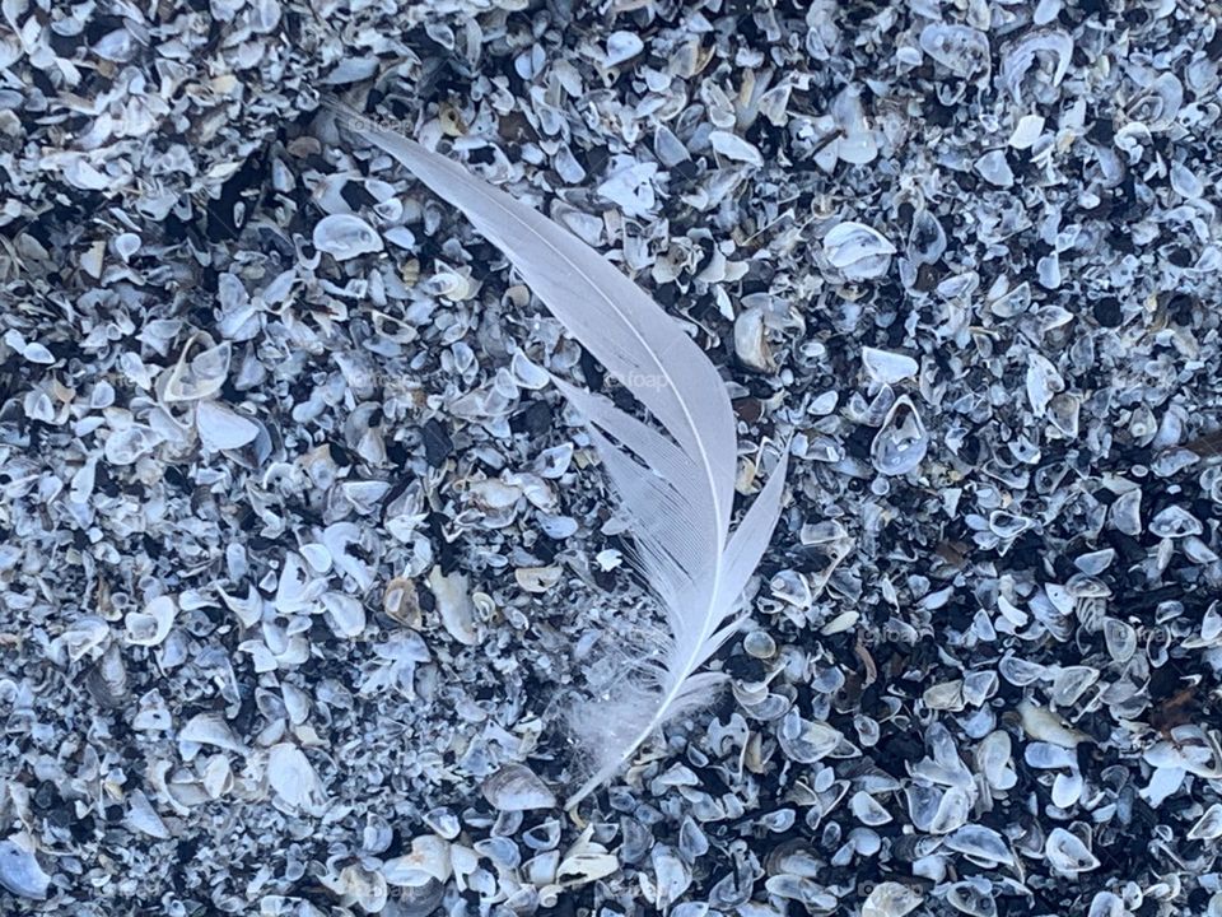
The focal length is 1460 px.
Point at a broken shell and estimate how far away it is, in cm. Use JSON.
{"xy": [900, 440], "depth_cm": 28.7}
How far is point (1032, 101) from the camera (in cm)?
28.3
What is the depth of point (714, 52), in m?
0.285
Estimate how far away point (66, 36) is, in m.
0.269
